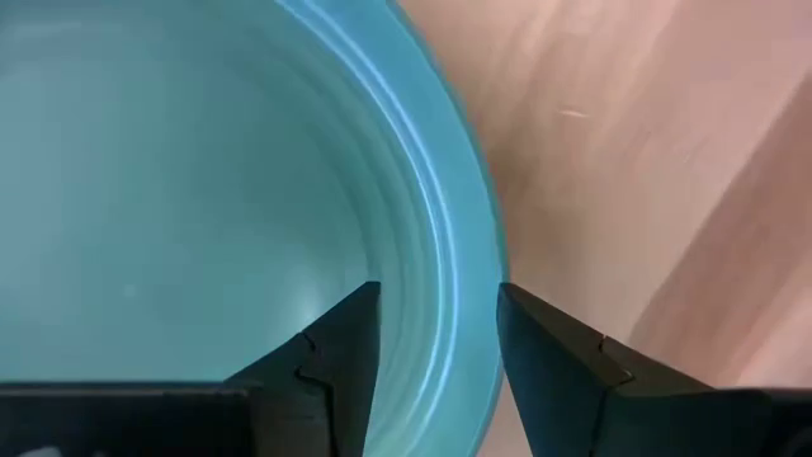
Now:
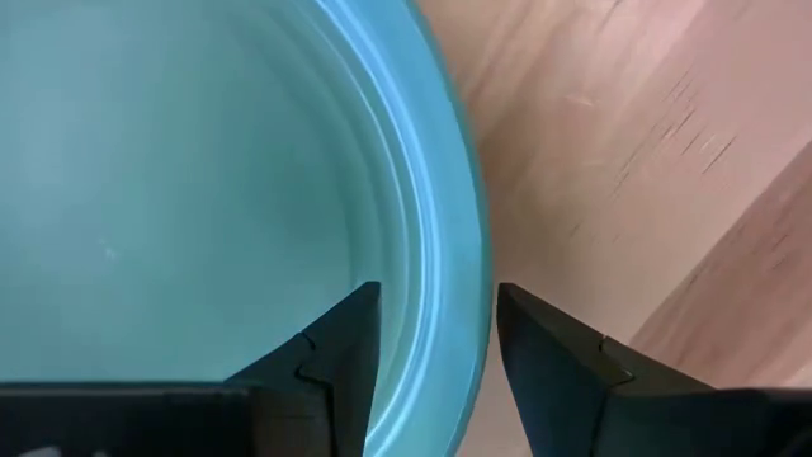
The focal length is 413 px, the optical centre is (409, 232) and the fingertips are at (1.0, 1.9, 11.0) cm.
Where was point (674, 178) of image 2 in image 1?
[657, 176]
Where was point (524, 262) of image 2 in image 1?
[532, 258]
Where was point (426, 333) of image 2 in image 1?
[449, 331]
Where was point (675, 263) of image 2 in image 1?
[665, 249]
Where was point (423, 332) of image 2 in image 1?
[445, 331]
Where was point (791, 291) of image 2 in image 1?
[766, 262]
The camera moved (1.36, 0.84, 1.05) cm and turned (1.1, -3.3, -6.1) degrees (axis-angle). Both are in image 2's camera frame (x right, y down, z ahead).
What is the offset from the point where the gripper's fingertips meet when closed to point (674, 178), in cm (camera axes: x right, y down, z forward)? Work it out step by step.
Same point in image 1: (657, 176)
Lens distortion: small
Corrected for the turn = (657, 176) rotated by (-1.1, 3.3, 6.1) degrees = (694, 211)
Disparity in y = 211 − 178 = 33 px
Pixels from centre = 211 − 232 = -21 px
Depth = (focal length × move down − pixels from centre × move ahead) ÷ disparity = (413 × 0.84 − (-21) × 1.05) ÷ 33 = (346.92 − (-22.05)) ÷ 33 = 368.97 ÷ 33 = 11.2 cm
Right of the camera = (x − centre x) × depth ÷ focal length = (674 − 409) × 11.2 ÷ 413 = 7.2 cm
Down from the camera = (y − centre y) × depth ÷ focal length = (178 − 232) × 11.2 ÷ 413 = -1.5 cm
From the fingertips = (right, down, depth) − fingertips = (7.2, -1.5, 11.2) − (1.0, 1.9, 11.0) = (6.2, -3.4, 0.2) cm
Would the fingertips close on that exact spot? no
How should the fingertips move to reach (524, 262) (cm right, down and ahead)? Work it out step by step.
Same point in image 1: (532, 258)
Lens distortion: small
Corrected for the turn = (532, 258) rotated by (-1.1, 3.3, 6.1) degrees = (555, 281)
Disparity in x = 555 − 524 = 31 px
Pixels from centre = 555 − 409 = 146 px
Depth = (focal length × move right − pixels from centre × move ahead) ÷ disparity = (413 × 1.36 − 146 × 1.05) ÷ 31 = (561.68 − 153.3) ÷ 31 = 408.38 ÷ 31 = 13.2 cm
Right of the camera = (x − centre x) × depth ÷ focal length = (524 − 409) × 13.2 ÷ 413 = 3.7 cm
Down from the camera = (y − centre y) × depth ÷ focal length = (262 − 232) × 13.2 ÷ 413 = 1.0 cm
From the fingertips = (right, down, depth) − fingertips = (3.7, 1.0, 13.2) − (1.0, 1.9, 11.0) = (2.7, -0.9, 2.2) cm
Would the fingertips close on that exact spot? no
